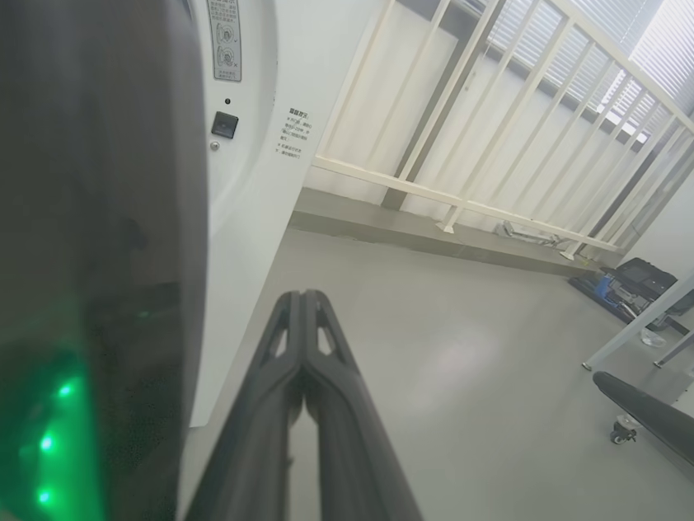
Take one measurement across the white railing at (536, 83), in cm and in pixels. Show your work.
Actual size ≈ 76.5 cm
Opposite edges: (472, 212), (575, 6)
Size in pixels = √((575 − 472)² + (212 − 6)²) = 230 px
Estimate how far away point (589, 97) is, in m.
1.52
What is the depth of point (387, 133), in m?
1.44
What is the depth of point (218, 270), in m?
0.45
